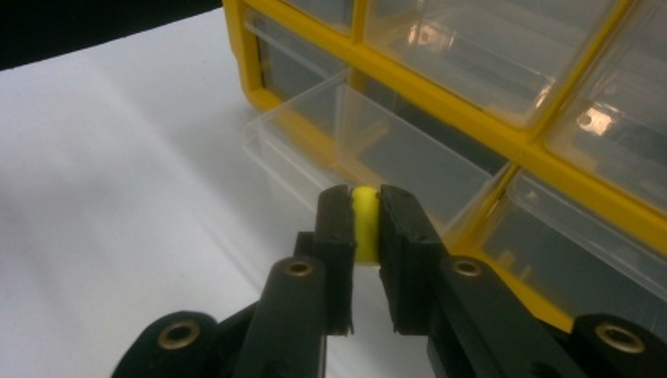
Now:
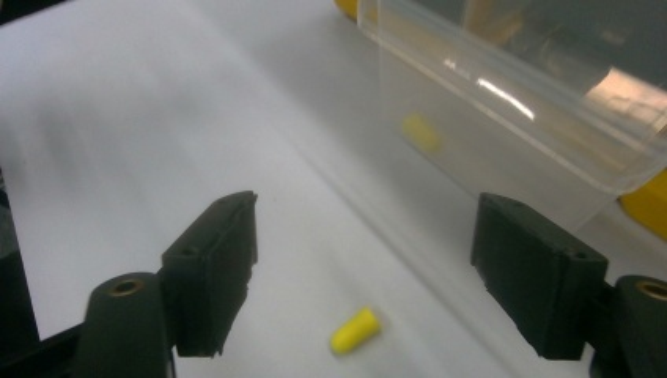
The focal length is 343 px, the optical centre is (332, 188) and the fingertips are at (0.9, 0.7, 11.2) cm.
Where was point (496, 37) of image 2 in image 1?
[367, 140]
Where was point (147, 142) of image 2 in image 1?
[60, 226]
